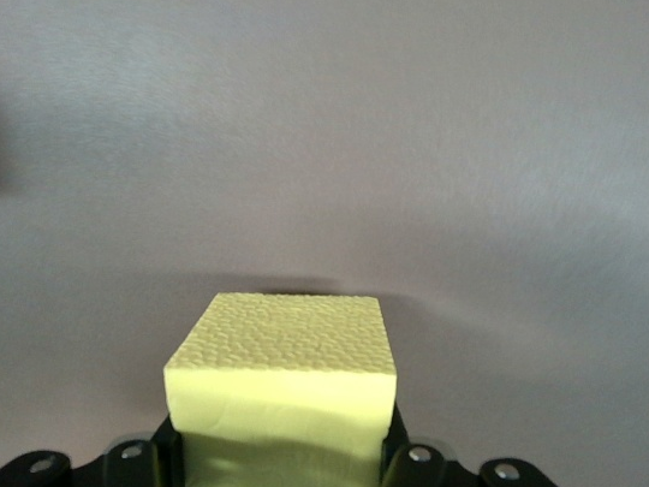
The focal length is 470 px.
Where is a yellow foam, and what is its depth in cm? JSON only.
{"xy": [281, 379], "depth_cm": 11.5}
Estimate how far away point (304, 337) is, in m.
0.135
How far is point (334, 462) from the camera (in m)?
0.121
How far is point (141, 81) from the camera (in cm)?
19.2
